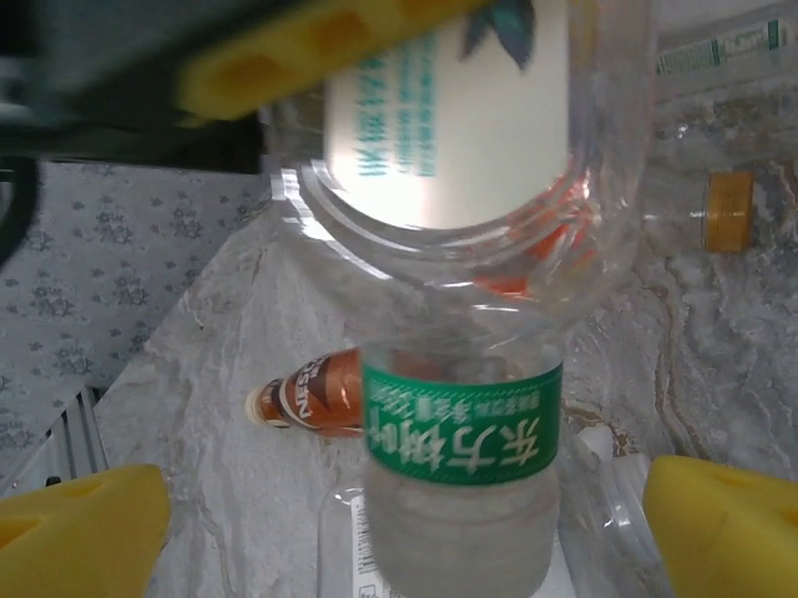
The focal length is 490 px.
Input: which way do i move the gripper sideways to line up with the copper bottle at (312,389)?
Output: left
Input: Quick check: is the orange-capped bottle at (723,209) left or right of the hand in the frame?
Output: right
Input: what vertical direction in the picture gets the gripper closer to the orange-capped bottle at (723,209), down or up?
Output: up
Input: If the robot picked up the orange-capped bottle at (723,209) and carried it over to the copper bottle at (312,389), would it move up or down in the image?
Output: down
